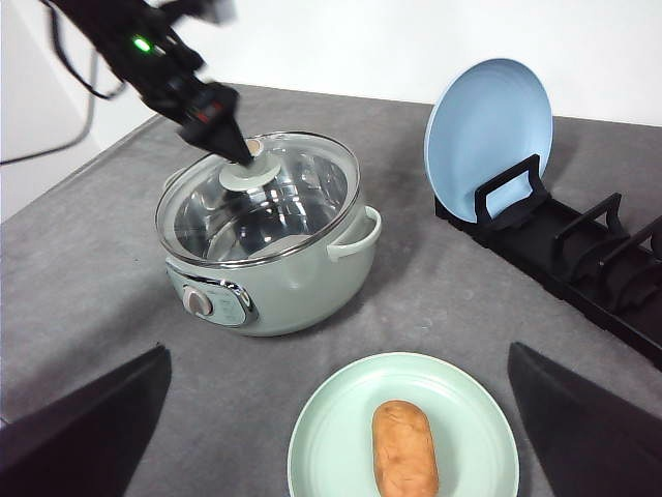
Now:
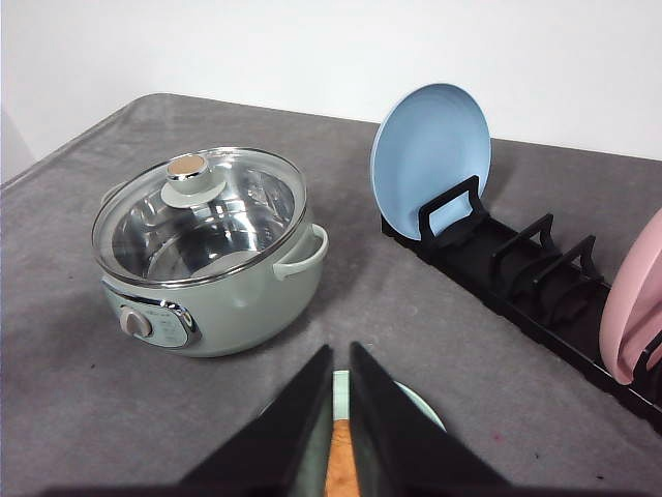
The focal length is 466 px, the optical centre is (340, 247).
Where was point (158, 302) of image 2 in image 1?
[218, 282]
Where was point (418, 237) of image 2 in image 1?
[474, 219]
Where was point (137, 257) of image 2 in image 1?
[197, 239]
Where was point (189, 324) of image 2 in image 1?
[247, 304]
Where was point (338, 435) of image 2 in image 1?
[392, 415]
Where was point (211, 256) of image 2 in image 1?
[266, 239]
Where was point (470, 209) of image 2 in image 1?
[529, 190]
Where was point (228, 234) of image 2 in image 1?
[282, 218]
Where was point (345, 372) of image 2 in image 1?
[399, 354]
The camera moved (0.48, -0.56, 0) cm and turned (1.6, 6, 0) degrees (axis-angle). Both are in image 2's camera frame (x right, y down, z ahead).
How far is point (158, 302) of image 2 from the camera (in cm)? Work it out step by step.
In image 1: (218, 282)
Lens distortion: small
Without the rotation = (218, 282) rotated by (-1.6, -6, 0) degrees = (164, 297)
Parallax in x = 164 - 158 = 6 px, too small to triangulate
Depth ≈ 45.6 cm
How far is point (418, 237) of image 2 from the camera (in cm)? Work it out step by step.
In image 1: (474, 219)
Lens distortion: small
Without the rotation = (474, 219) rotated by (-1.6, -6, 0) degrees = (422, 233)
Parallax in x = 422 - 418 = 4 px, too small to triangulate
Depth ≈ 61.2 cm
